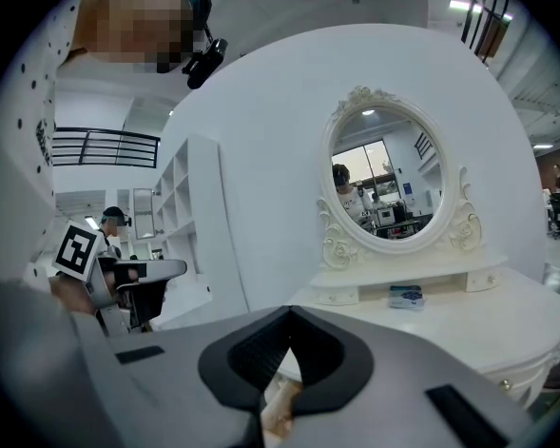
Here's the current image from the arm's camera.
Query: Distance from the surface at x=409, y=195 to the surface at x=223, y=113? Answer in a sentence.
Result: From the surface at x=223, y=113 to the surface at x=409, y=195 it is 1424 millimetres.
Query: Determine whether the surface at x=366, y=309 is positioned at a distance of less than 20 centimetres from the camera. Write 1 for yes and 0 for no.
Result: 0
